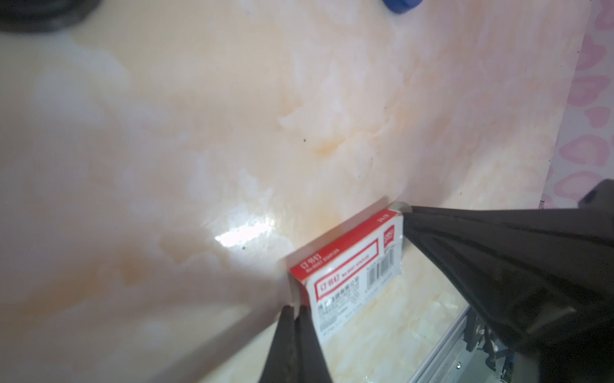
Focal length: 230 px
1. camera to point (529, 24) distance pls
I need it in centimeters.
22.7 cm
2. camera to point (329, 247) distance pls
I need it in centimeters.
10.7 cm
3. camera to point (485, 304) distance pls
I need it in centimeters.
12.8 cm
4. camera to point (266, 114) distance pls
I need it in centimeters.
7.7 cm
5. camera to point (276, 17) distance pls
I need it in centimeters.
7.2 cm
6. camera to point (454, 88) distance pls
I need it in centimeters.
15.9 cm
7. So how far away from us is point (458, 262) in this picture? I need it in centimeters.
13.6 cm
